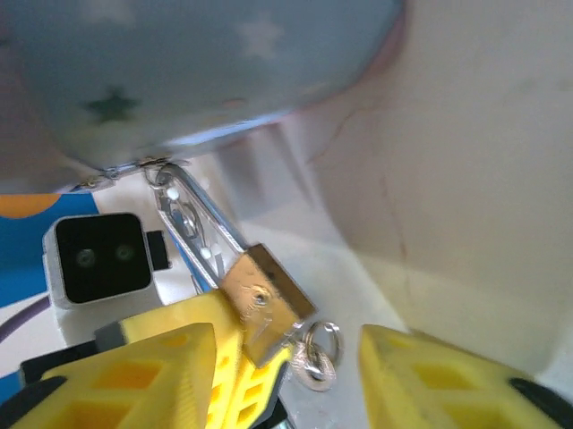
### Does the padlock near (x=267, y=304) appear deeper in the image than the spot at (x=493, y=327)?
Yes

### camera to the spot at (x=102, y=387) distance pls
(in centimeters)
6.3

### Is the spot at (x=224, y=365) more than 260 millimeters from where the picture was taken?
No

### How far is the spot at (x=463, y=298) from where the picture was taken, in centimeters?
7.1

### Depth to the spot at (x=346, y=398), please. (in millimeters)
153

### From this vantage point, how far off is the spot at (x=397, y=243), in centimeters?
8.5

